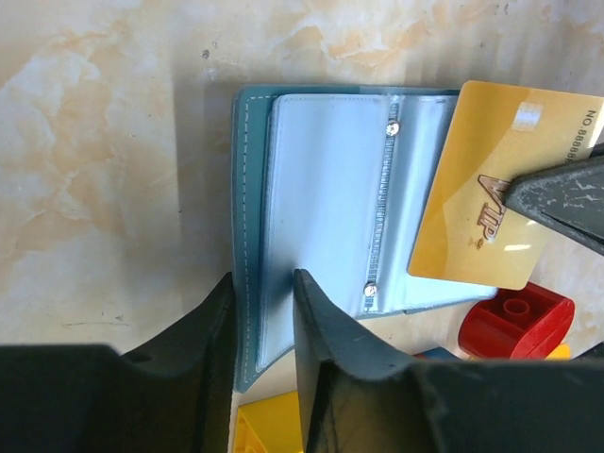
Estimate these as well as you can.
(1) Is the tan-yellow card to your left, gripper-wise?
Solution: no
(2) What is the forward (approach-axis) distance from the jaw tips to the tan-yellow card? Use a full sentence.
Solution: Counting only the direction the gripper points, the tan-yellow card is ahead of the jaw tips by 4.8 cm.
